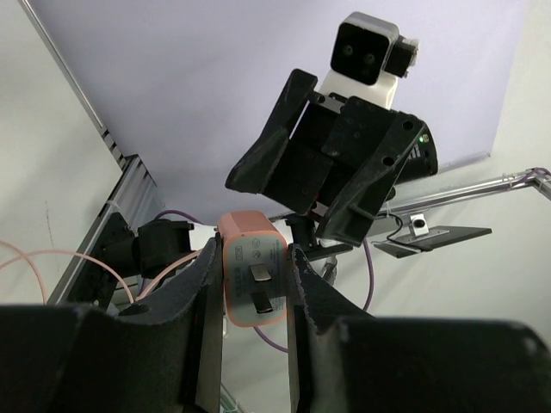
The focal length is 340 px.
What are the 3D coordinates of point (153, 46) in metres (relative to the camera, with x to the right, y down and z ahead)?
(-0.225, -0.303, 0.625)

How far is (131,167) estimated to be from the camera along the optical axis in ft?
2.384

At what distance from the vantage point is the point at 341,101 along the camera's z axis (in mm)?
270

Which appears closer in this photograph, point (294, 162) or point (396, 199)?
point (294, 162)

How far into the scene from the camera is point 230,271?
0.424 ft

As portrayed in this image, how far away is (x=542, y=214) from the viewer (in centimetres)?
104.3

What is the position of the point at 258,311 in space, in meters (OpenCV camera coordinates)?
(-0.006, 0.040, 0.132)

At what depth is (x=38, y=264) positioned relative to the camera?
0.431m

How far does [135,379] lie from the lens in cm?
5.1

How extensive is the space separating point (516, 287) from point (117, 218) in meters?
1.388

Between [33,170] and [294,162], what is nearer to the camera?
[294,162]

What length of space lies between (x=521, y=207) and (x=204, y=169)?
949 mm

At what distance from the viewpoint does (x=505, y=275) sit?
3.969 feet

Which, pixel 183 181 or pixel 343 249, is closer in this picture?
pixel 343 249

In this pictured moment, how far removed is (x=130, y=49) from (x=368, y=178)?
1.947 ft

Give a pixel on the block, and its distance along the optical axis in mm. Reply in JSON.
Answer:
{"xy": [252, 280], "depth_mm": 138}

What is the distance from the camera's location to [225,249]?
0.442ft

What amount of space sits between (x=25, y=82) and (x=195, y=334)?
0.571 meters
